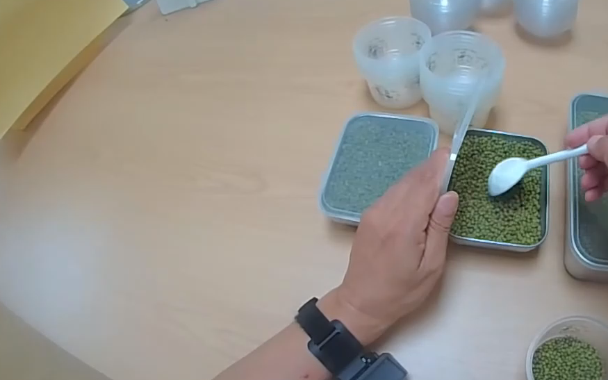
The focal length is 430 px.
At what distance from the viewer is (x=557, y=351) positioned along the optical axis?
31.9 cm

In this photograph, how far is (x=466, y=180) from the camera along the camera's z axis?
0.420 metres

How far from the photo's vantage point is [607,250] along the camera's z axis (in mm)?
332

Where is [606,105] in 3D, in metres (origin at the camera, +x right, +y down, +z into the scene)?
(0.336, -0.099, 0.388)

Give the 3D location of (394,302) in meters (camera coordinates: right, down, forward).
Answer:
(0.069, 0.090, 0.327)

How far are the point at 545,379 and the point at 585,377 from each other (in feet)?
0.122

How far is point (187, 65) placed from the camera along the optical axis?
67.4cm

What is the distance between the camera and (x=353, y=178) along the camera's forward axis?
1.474 ft

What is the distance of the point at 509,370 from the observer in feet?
1.080

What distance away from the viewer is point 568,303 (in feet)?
1.128

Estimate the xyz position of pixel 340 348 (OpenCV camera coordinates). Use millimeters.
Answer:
(24, 127, 328)

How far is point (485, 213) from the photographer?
393 millimetres

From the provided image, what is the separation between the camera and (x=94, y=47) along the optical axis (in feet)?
2.581
